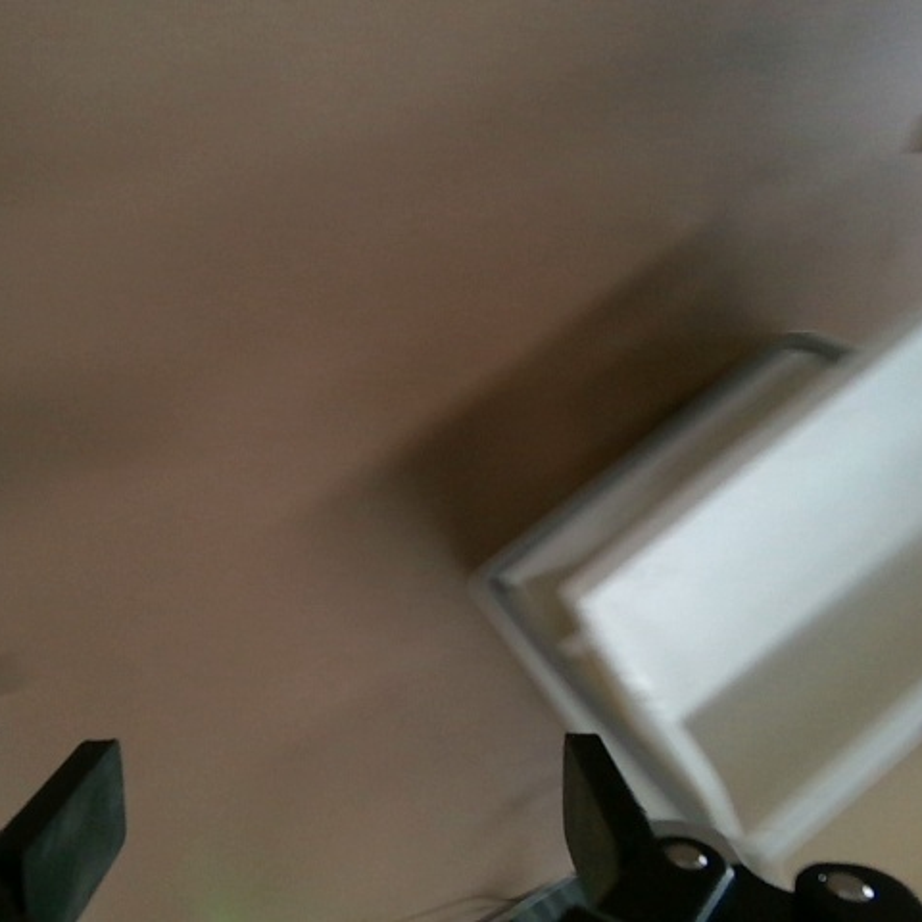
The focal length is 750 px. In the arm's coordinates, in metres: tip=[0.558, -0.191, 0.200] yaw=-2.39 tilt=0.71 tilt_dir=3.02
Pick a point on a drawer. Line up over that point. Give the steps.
Drawer: pixel (771, 636)
Going straight down, the gripper lands at: (133, 377)
Error right in the picture ~ 0.258 m
Error up in the picture ~ -0.148 m
Picture right, in the arm's axes = (cos(yaw), sin(yaw)) = (cos(-2.39), sin(-2.39)) = (-0.731, -0.683)
Picture up, in the arm's axes = (-sin(yaw), cos(yaw)) = (0.683, -0.731)
Move = error right * picture right + error up * picture up = 0.258 * (-0.731, -0.683) + (-0.148) * (0.683, -0.731) = (-0.290, -0.068) m
New position = tip + move = (0.558, -0.191) + (-0.290, -0.068) = (0.268, -0.259) m
Distance to move = sqrt((-0.290)**2 + (-0.068)**2) = 0.298 m
Lined up before the move (within 0.02 m)? 0.298 >= 0.02, so no
